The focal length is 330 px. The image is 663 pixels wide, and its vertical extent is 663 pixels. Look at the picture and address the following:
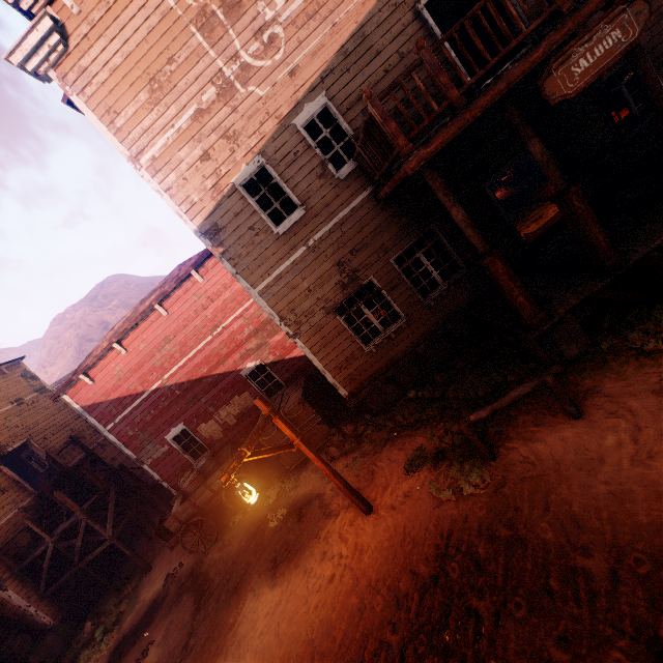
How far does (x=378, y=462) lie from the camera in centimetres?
801

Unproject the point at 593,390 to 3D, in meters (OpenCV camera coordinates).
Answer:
(4.38, 0.98, 5.55)

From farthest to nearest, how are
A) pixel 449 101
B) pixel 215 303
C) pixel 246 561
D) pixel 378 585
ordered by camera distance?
pixel 215 303 > pixel 246 561 > pixel 378 585 > pixel 449 101

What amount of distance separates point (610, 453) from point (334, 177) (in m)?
7.53

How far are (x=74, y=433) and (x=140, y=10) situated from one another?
1903cm

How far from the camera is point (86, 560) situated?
12.2m

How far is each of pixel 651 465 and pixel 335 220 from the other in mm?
7271

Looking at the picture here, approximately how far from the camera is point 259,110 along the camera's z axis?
775cm

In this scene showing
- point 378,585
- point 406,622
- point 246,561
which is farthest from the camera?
point 246,561

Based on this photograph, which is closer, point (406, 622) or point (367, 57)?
point (406, 622)

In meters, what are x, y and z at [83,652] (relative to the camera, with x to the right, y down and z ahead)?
(-7.98, 10.31, 10.66)

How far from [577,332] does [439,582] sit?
16.2 ft

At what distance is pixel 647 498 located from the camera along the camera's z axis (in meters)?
3.91

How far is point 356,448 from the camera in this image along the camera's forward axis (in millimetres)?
9227

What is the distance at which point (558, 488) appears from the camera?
15.4ft

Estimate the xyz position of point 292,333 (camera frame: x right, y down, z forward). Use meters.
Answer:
(-1.05, 0.04, 8.95)

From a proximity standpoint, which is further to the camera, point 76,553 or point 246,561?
point 76,553

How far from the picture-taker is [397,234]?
27.8 feet

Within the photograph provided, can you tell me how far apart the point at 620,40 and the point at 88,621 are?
22.0 metres

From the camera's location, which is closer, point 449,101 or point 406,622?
point 406,622

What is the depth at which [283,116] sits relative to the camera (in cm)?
778

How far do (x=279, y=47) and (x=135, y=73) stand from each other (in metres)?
3.32

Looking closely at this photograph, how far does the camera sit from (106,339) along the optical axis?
12.7m
